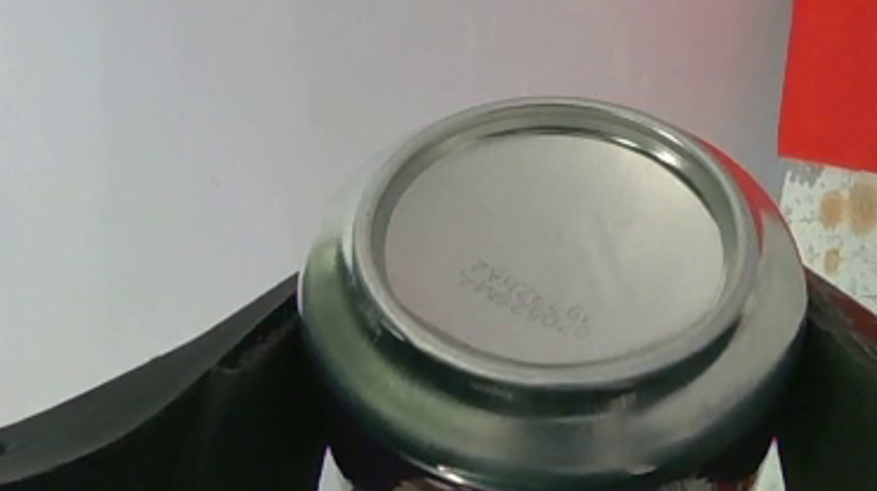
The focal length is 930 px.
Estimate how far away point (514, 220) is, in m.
0.12
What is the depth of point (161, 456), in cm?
7.6
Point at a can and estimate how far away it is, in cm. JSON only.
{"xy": [554, 310], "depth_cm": 10.9}
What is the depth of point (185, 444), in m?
0.08
